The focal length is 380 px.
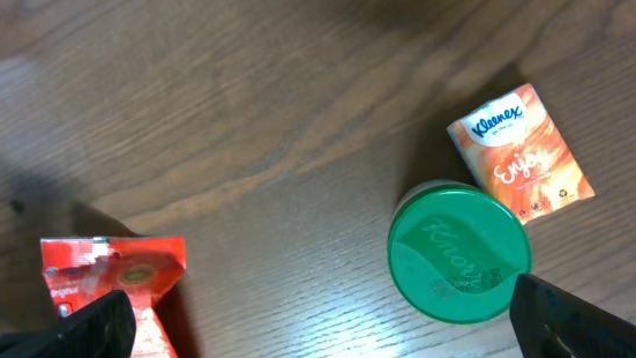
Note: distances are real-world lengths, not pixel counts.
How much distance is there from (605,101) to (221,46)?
0.266 metres

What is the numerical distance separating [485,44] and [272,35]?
14.9cm

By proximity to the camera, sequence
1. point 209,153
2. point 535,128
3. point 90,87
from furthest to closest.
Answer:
point 90,87, point 209,153, point 535,128

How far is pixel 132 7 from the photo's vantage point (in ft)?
1.012

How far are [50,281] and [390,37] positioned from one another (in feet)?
1.068

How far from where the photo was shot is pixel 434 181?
10.11 inches

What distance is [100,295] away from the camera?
0.937 feet

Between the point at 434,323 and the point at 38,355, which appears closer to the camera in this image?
the point at 38,355

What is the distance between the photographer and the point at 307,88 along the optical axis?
276mm

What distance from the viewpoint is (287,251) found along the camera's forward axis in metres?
0.284

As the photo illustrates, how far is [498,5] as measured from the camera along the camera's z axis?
244 millimetres

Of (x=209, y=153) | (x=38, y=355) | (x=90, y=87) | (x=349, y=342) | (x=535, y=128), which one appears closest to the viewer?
(x=38, y=355)

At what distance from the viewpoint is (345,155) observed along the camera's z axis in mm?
271

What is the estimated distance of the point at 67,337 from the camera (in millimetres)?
71

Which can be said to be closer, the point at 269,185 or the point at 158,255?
the point at 269,185

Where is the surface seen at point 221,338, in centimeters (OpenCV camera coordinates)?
(-7.9, 12.9, 30.1)

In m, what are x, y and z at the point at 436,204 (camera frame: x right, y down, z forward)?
(0.055, 0.012, 0.174)

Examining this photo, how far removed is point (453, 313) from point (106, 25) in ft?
1.120

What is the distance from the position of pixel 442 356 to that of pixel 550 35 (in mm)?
224

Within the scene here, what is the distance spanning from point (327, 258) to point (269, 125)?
0.108m

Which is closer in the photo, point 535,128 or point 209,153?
point 535,128

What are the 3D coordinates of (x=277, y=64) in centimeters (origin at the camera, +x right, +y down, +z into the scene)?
(-3.0, -8.6, 28.1)

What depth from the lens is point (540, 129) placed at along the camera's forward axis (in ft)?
0.704
